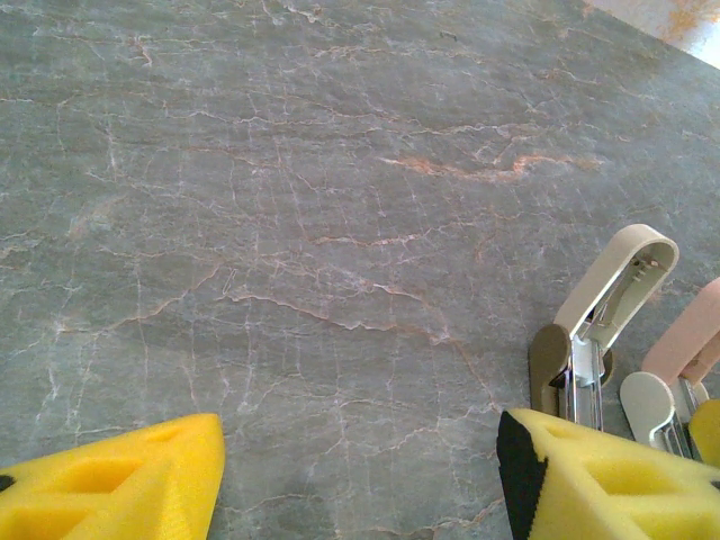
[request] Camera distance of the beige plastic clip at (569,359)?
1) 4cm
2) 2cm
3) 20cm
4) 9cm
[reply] 3) 20cm
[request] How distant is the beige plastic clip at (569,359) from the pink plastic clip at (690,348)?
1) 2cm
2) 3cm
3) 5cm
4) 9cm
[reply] 3) 5cm
